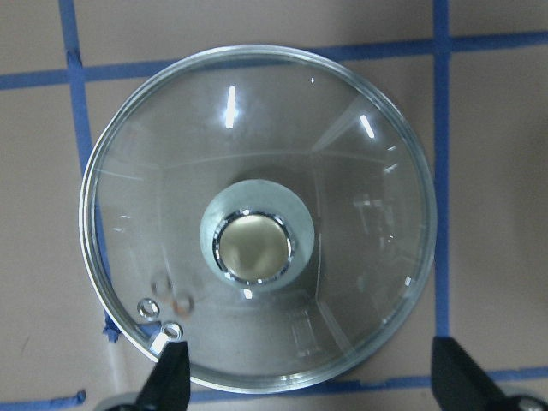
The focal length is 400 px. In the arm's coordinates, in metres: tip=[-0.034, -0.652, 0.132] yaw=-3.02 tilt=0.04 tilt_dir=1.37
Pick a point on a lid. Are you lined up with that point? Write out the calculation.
Lid: at (360, 171)
Going straight down, the gripper lands at: (295, 261)
Gap right in the image ≈ 0.046 m
Gap up in the image ≈ 0.065 m
Image right, in the arm's axes = (cos(yaw), sin(yaw)) = (cos(-3.02), sin(-3.02)) = (-0.993, -0.121)
Image up, in the arm's axes = (-sin(yaw), cos(yaw)) = (0.121, -0.993)
Move = gap right × image right + gap up × image up = 0.046 × (-0.993, -0.121) + 0.065 × (0.121, -0.993) = (-0.038, -0.070) m
Target = tip + move = (-0.034, -0.652) + (-0.038, -0.070) = (-0.072, -0.722) m
Length of the move = √((-0.038)² + (-0.070)²) = 0.080 m
Lined up (within 0.02 m)? 0.080 ≥ 0.02, so no
